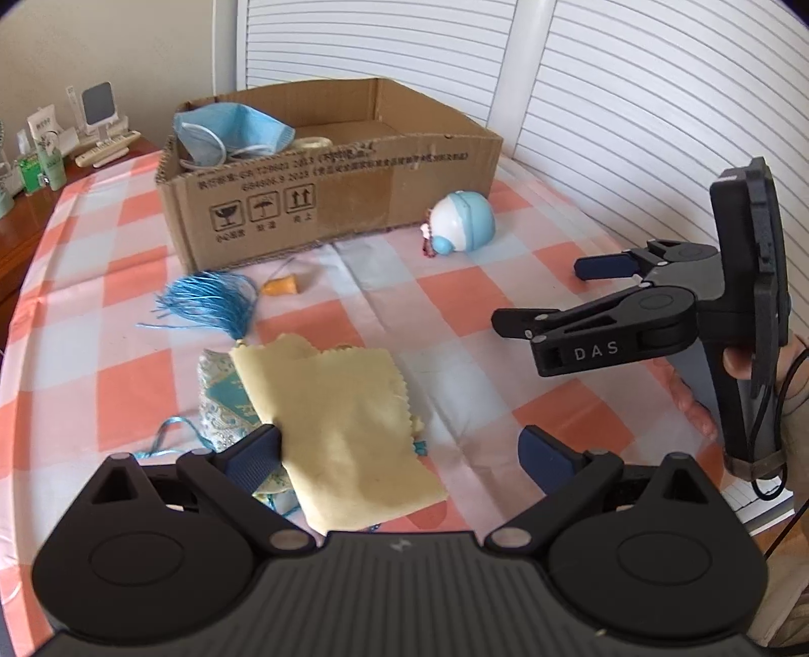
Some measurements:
Imagine a barrier running down the right edge of the frame. Which would be nearer to it sideways, the round blue-and-white toy at (463, 223) or the teal patterned pouch at (223, 405)?
the round blue-and-white toy
A guess about which side of the round blue-and-white toy at (463, 223) the teal patterned pouch at (223, 405) is on turned out incorrect. Which side was guessed, left or right?
right
With y measured upward from the image's bottom edge, which of the teal patterned pouch at (223, 405) or the blue tassel at (208, 303) comes first when sorting by y descending?
the blue tassel
